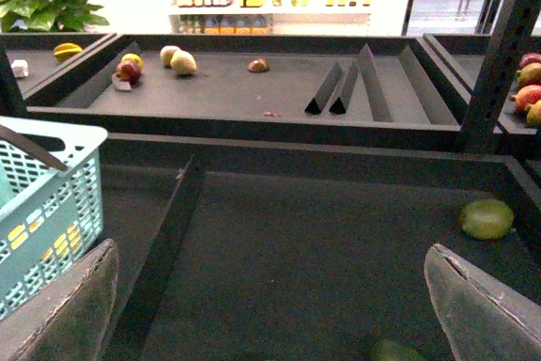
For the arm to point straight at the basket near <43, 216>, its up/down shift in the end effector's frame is 8.0 in down.
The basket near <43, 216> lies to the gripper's left.
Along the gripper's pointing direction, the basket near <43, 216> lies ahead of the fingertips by 11.3 in.
